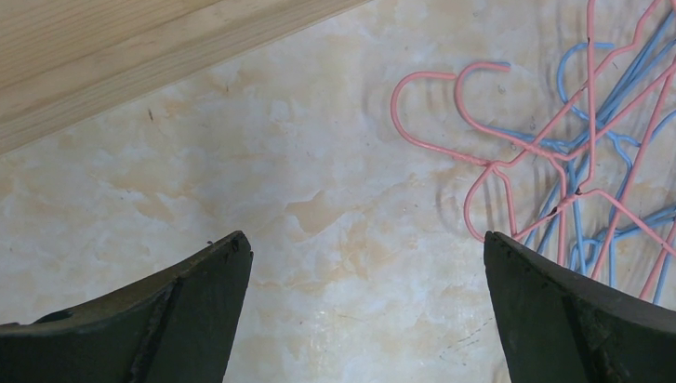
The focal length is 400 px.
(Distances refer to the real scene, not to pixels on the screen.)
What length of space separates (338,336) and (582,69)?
0.29m

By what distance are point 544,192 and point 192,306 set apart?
296 mm

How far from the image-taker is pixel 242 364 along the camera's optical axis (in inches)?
11.79

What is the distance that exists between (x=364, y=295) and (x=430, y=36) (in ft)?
0.68

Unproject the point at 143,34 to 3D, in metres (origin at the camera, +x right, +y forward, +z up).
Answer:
(-0.113, 0.242, 0.092)

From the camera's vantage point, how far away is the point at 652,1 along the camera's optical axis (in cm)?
32.1

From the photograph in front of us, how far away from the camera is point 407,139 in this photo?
277 mm

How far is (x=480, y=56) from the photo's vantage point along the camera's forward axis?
310 mm

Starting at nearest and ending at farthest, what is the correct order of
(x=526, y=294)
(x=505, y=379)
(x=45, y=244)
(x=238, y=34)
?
(x=526, y=294), (x=238, y=34), (x=45, y=244), (x=505, y=379)

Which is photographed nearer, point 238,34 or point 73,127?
point 238,34

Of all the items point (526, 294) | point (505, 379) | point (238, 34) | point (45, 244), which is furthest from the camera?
point (505, 379)

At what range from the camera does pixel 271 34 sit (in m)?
0.30

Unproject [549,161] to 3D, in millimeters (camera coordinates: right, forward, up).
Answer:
(173, 316, 25)

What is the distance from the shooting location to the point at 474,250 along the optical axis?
0.31m

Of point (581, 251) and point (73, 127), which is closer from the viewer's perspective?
point (73, 127)

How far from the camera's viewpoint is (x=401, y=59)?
305mm

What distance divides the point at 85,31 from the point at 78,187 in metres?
0.11

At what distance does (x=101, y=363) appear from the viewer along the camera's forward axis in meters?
0.07

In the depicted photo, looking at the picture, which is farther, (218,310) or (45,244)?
(45,244)

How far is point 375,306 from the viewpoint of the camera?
1.004 feet

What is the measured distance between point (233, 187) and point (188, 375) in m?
0.21

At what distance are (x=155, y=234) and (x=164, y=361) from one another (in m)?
0.23

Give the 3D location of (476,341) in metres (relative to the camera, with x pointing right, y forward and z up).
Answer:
(0.111, 0.313, -0.120)
